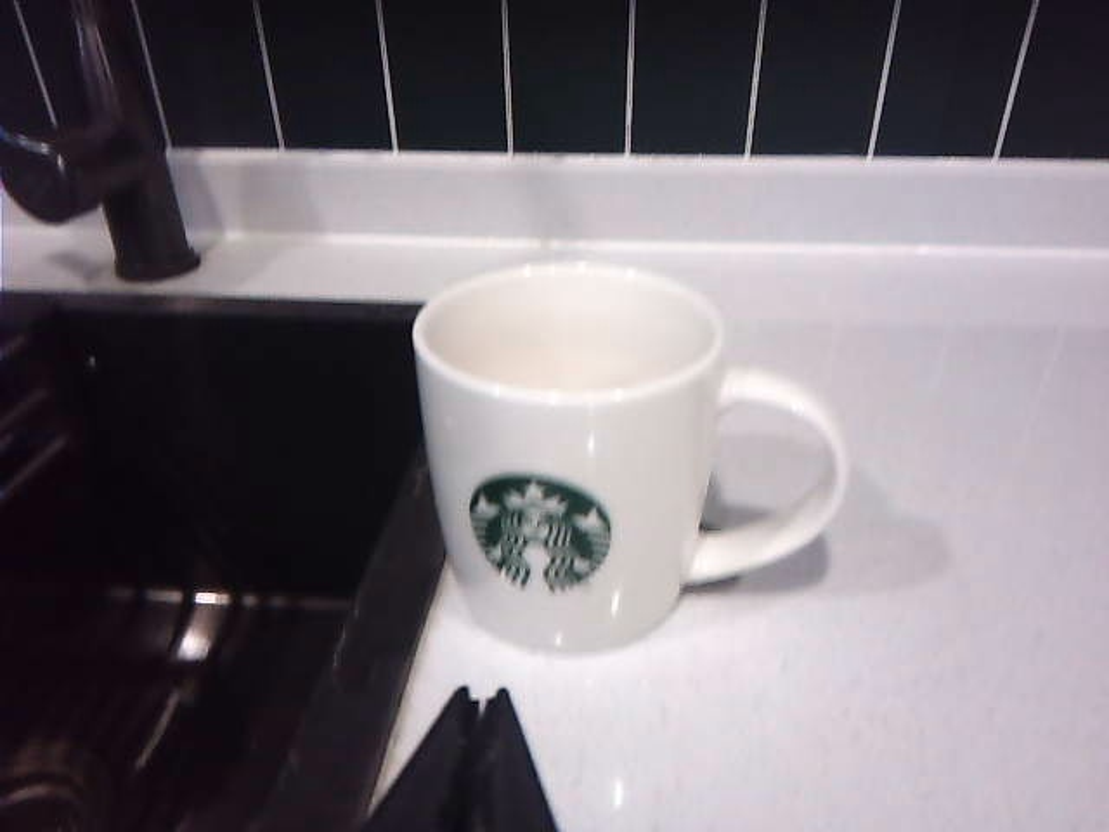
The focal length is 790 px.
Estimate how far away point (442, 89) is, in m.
0.509
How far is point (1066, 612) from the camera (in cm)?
24.8
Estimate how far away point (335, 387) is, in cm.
44.8
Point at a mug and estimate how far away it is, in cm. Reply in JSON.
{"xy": [617, 446], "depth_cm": 19.2}
